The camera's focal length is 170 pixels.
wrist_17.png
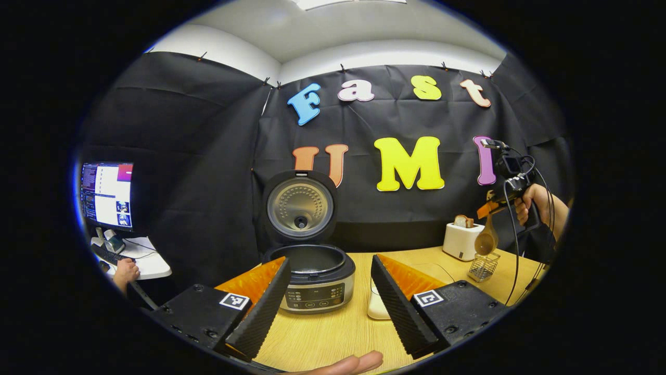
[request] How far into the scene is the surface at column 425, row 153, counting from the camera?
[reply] 657 millimeters.
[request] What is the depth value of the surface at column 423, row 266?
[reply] 479 millimeters.
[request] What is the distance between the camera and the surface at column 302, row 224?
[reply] 461 millimeters.
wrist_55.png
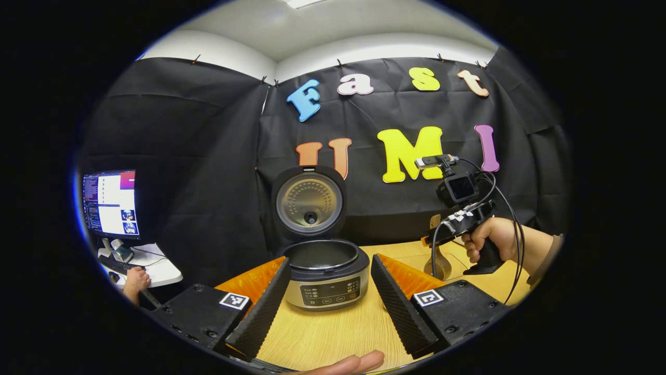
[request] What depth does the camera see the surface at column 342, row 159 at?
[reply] 805 millimeters.
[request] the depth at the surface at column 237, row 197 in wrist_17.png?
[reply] 830 millimeters.
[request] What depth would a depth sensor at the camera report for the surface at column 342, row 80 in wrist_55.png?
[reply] 814 millimeters.
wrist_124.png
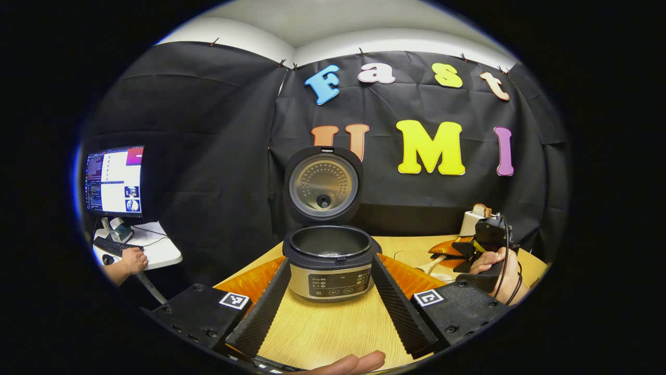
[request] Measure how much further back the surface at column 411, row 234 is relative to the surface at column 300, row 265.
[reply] 454 millimeters.
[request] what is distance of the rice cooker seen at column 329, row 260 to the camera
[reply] 269 millimeters.
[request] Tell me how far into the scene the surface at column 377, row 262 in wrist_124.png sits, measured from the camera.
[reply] 126 millimeters.
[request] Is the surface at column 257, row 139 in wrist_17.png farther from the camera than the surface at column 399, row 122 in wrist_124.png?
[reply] Yes.
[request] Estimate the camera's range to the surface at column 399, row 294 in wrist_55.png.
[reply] 74 millimeters.
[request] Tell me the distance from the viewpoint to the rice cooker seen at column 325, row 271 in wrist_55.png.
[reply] 275 millimeters.
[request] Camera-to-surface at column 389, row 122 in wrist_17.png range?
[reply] 730 millimeters.
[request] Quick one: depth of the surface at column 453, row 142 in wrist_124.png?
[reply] 565 millimeters.
